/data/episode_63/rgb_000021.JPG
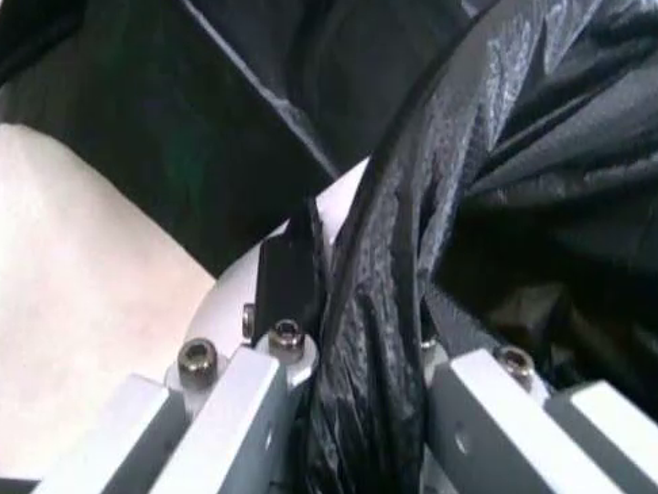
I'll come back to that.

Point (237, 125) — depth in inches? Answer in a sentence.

In this image, the depth of point (237, 125) is roughly 11.7 inches.

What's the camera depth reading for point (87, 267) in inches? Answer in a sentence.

The range from the camera to point (87, 267) is 14.0 inches.

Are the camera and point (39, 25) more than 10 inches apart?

no

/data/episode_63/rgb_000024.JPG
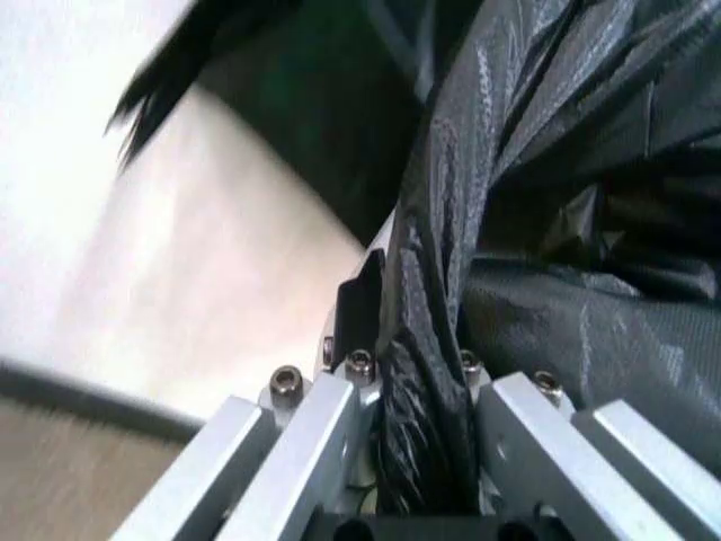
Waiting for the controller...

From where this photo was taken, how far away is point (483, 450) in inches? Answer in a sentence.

The distance from the camera to point (483, 450) comes out to 3.5 inches.

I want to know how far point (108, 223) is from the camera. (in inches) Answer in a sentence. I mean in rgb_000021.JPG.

Measured from the camera, point (108, 223) is 13.5 inches away.

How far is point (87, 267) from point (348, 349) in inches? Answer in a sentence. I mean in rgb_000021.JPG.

Taking depth into account, point (87, 267) and point (348, 349) are 13.3 inches apart.

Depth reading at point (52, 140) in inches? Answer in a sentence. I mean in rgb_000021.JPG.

Point (52, 140) has a depth from the camera of 11.3 inches.

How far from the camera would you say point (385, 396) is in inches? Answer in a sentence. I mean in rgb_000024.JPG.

The distance from the camera to point (385, 396) is 3.6 inches.

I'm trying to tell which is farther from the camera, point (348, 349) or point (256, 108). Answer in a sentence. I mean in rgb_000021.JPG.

Ranking point (348, 349) and point (256, 108) by depth, the farther comes out as point (256, 108).

